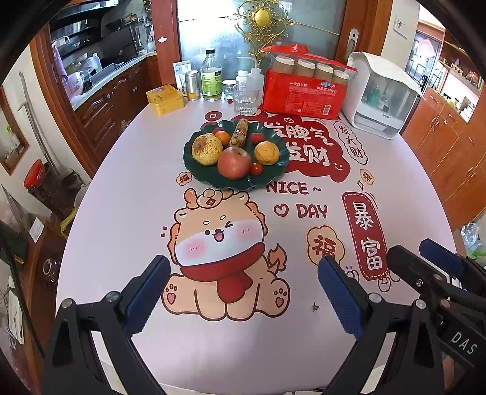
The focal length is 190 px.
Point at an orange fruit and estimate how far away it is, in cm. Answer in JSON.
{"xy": [221, 135], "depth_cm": 40.9}
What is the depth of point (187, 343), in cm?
22.3
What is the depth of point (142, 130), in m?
0.500
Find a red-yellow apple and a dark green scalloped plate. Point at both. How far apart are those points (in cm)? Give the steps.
Red-yellow apple: pixel (235, 161), depth ≈ 34.8 cm
Dark green scalloped plate: pixel (208, 174), depth ≈ 38.2 cm
Difference in the image plane ≈ 6.1 cm
Depth difference = 38.2 - 34.8 = 3.4 cm
Straight-line distance = √(difference in the image plane² + depth difference²) = √(6.1² + 3.4²) = 7.0 cm
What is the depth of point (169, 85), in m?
0.600
